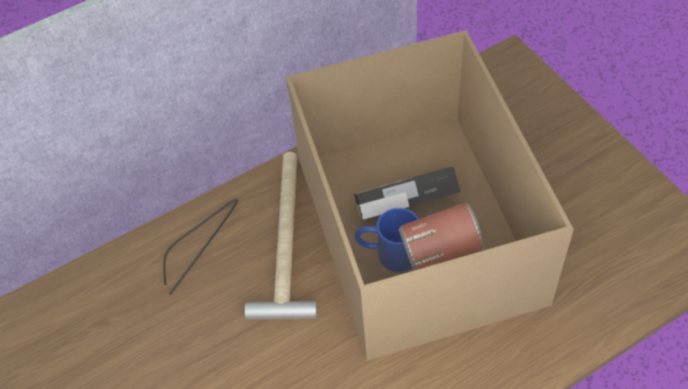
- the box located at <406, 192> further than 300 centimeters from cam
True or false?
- false
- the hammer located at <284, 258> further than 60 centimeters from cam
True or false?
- true
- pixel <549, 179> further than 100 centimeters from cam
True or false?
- true
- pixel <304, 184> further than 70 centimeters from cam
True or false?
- true
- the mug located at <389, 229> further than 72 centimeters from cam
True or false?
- true
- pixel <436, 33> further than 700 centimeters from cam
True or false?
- false
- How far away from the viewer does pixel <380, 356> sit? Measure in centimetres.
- roughly 133 centimeters
